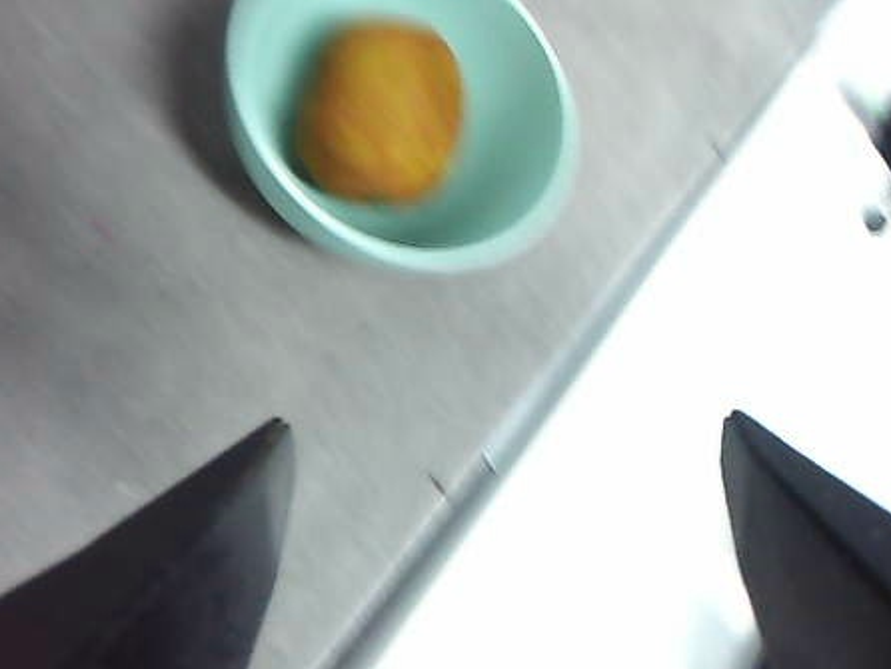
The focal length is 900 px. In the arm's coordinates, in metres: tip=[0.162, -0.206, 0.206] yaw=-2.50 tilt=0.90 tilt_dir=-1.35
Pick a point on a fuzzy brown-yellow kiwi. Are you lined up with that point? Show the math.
Fuzzy brown-yellow kiwi: at (382, 112)
Spot straight below the gripper: (231, 560)
Offset right in the picture ≈ 0.023 m
Offset up in the picture ≈ 0.138 m
Picture right, in the arm's axes = (cos(yaw), sin(yaw)) = (cos(-2.50), sin(-2.50)) = (-0.801, -0.598)
Picture up, in the arm's axes = (-sin(yaw), cos(yaw)) = (0.598, -0.801)
Move = offset right * picture right + offset up * picture up = 0.023 * (-0.801, -0.598) + 0.138 * (0.598, -0.801) = (0.064, -0.124) m
Goal = tip + move = (0.162, -0.206) + (0.064, -0.124) = (0.226, -0.330) m
Distance to move = sqrt(0.064^2 + (-0.124)^2) = 0.140 m
Lined up (within 0.02 m)? 0.140 >= 0.02, so no
